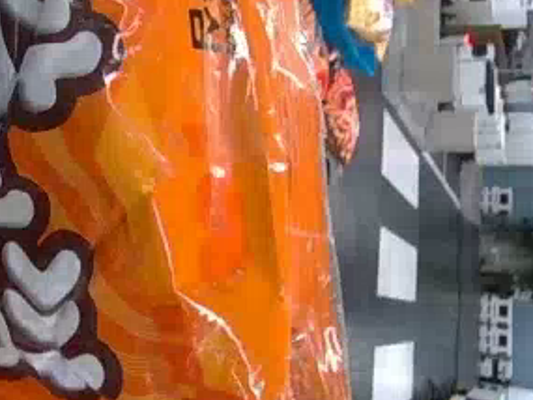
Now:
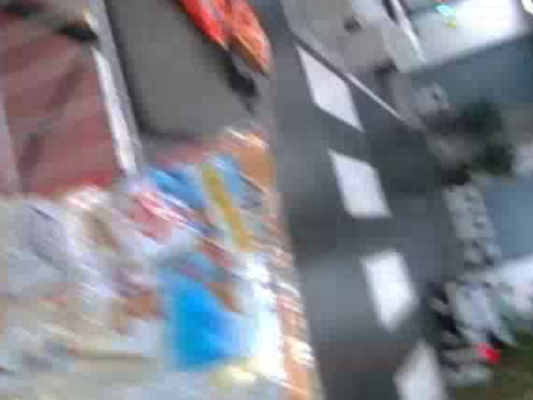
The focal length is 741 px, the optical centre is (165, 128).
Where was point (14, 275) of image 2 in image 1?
out of view
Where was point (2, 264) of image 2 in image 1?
out of view
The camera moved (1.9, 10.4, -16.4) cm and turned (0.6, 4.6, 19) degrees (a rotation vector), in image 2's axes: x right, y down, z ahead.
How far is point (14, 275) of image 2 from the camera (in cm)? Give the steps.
Match in image 1: out of view, so can't triangulate
Depth by eye ≈ 27.1 cm
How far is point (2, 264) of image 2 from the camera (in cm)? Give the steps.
Match in image 1: out of view, so can't triangulate
Depth by eye ≈ 27.3 cm
